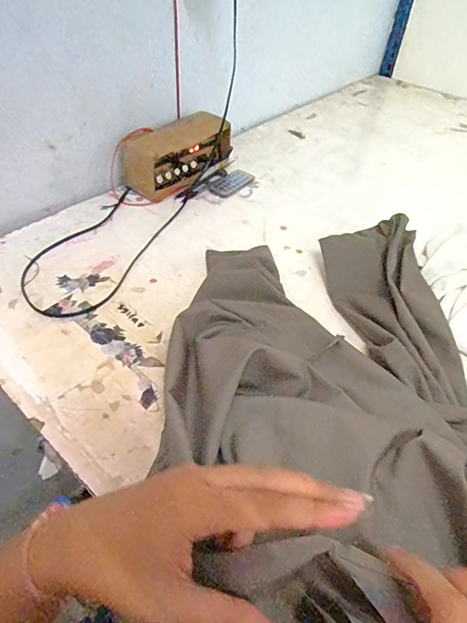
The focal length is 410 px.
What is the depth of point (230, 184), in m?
0.687
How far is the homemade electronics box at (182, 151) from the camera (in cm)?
66.3
